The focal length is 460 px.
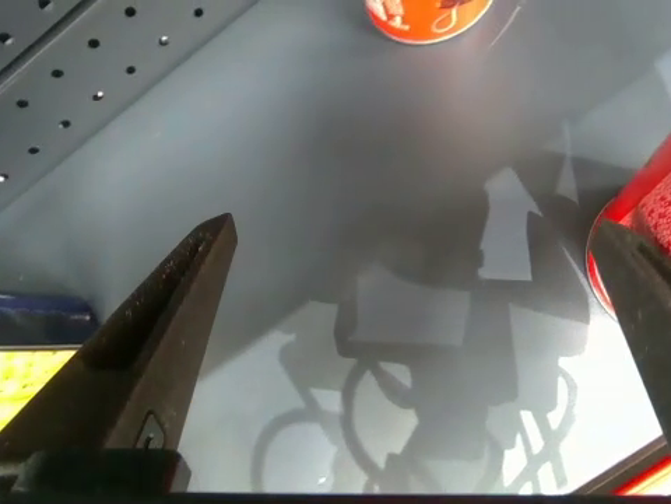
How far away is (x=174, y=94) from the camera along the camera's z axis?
0.261m

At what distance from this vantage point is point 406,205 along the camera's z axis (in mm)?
205

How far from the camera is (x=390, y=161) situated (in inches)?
8.33

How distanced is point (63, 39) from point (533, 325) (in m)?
0.250

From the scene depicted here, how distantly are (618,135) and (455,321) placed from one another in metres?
0.103

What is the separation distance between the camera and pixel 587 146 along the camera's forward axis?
0.183m

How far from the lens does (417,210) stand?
0.202m

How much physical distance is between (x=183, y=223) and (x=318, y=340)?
96 millimetres

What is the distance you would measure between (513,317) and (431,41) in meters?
0.134

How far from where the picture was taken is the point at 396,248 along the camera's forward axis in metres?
0.202

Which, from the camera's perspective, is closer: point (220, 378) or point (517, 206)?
point (517, 206)

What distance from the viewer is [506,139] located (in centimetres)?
19.5

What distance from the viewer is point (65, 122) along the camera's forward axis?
0.877 feet

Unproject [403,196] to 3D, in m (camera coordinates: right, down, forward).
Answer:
(0.031, -0.025, 0.206)

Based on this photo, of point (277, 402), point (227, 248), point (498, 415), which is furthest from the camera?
point (277, 402)

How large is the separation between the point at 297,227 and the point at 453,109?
9.1 centimetres

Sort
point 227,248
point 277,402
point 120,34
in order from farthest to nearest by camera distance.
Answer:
point 120,34, point 277,402, point 227,248

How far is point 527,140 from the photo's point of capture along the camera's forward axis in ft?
0.629

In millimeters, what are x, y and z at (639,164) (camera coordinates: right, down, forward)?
(124, -36, 175)

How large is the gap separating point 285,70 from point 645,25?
16.8 centimetres

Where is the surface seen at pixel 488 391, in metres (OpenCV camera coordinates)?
(0.061, 0.056, 0.177)

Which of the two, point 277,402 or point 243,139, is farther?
point 243,139

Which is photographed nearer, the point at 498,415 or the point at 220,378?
the point at 498,415
